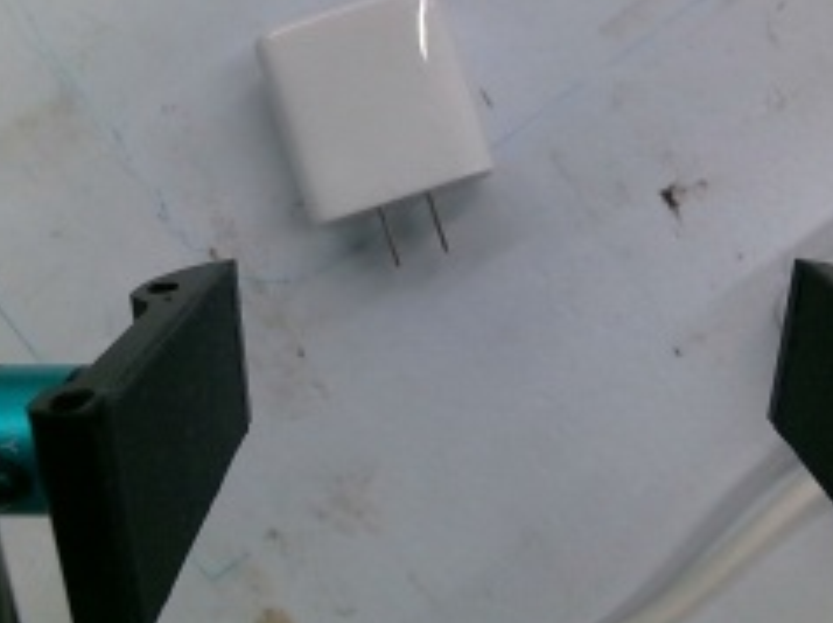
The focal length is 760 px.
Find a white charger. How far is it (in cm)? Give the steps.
Pixel: (369, 89)
Edges: (291, 160), (475, 102)
Size in the image = √((475 − 291)² + (160 − 102)²) = 193 px
Physical size ≈ 4.6 cm
Depth = focal length × physical size ÷ size in the image = 760 × 4.6 ÷ 193 = 18.1 cm
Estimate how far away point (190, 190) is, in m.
0.205
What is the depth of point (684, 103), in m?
0.208
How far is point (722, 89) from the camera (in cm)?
20.8
